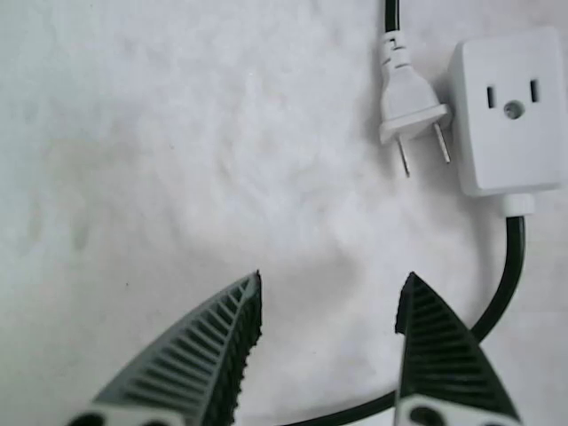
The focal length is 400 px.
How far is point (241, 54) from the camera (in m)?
0.141
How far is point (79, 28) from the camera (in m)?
0.152
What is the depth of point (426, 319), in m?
0.102
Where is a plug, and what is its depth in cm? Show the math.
Position in the image: (413, 111)
Edge pixels: (381, 103), (439, 103)
Span in the image = 439 - 381 = 58 px
True span ~ 1.8 cm
Distance = focal length * true span / span in the image = 400 * 1.8 / 58 = 12.4 cm
